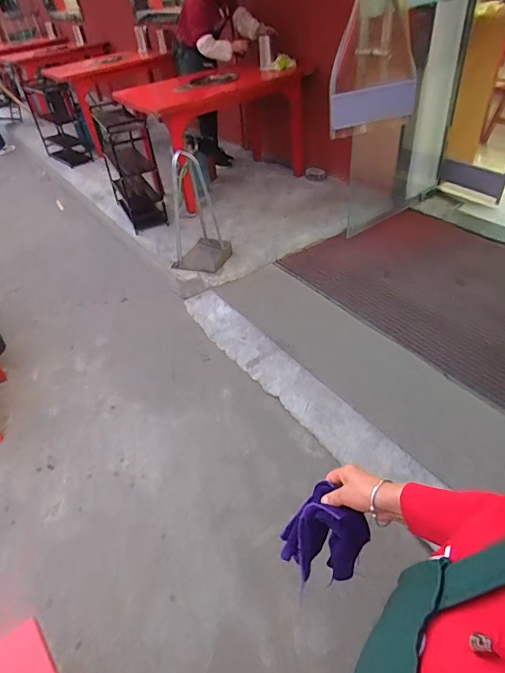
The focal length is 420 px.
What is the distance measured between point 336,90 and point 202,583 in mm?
1873

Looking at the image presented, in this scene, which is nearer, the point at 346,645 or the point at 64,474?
the point at 346,645

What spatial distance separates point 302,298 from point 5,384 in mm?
1471

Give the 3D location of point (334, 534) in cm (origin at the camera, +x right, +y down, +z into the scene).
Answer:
(12.3, 29.8, 63.3)

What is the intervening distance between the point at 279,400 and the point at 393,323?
64.3 centimetres

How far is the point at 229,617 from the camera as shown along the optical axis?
122.7 centimetres

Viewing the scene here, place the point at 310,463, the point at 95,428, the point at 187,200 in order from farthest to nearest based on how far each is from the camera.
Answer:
the point at 187,200, the point at 95,428, the point at 310,463

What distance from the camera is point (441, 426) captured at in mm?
1512

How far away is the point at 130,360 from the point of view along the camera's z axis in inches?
81.81

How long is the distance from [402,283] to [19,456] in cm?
186.7

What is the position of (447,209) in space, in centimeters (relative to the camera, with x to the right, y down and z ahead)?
(113.9, -74.3, 245.8)

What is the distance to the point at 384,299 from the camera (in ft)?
6.661

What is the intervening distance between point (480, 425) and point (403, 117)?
1.511 metres

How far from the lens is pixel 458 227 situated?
230.6 cm

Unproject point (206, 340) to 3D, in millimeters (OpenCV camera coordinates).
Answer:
(-228, 21, 2092)

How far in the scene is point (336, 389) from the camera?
5.559 feet

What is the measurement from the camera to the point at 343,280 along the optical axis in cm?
213.2

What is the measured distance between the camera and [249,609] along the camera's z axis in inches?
48.80

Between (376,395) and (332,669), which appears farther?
(376,395)

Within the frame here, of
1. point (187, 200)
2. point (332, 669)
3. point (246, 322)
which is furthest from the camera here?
point (187, 200)

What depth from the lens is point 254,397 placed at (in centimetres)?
180.7

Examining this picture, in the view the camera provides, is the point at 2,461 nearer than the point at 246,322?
Yes

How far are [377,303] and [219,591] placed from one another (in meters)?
1.378
